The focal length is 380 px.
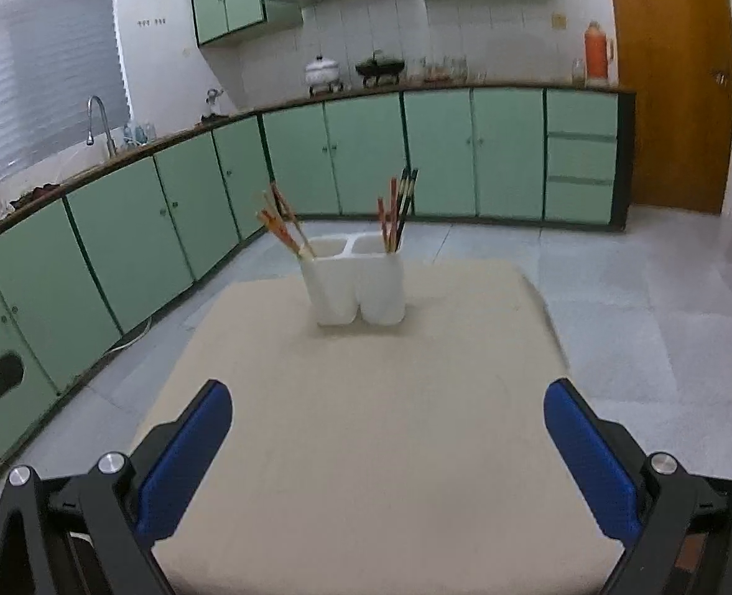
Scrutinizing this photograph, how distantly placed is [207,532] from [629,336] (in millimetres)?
1348

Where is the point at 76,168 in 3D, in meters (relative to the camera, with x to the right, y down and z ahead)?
(-1.590, -0.665, 1.546)

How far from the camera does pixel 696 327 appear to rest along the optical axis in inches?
40.95

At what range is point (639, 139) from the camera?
1.77 m

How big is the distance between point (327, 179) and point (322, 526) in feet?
6.97

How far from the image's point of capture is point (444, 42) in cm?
194.8

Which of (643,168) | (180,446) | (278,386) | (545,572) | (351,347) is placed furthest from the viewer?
(643,168)

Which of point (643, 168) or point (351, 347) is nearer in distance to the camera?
point (351, 347)

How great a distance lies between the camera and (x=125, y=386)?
4.250 ft

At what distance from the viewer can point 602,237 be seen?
67.31 inches

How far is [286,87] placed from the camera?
8.245 feet

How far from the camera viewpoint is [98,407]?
1.20 meters

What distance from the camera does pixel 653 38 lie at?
136.3 cm

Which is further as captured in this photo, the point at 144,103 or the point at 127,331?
the point at 144,103

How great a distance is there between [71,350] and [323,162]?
1702 mm

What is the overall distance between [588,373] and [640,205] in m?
1.70

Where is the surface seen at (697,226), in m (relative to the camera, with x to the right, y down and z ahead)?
(2.028, -0.408, 1.654)

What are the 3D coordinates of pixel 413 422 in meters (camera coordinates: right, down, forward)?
(0.052, 0.142, 0.416)

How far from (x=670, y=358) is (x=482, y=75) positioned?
190.3 centimetres

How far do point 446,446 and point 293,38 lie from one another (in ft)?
9.29

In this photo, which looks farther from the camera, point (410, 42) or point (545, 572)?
point (410, 42)

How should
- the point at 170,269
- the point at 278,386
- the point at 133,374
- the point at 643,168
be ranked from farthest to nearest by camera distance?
the point at 643,168 > the point at 170,269 > the point at 133,374 > the point at 278,386

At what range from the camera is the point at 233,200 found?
2074 mm
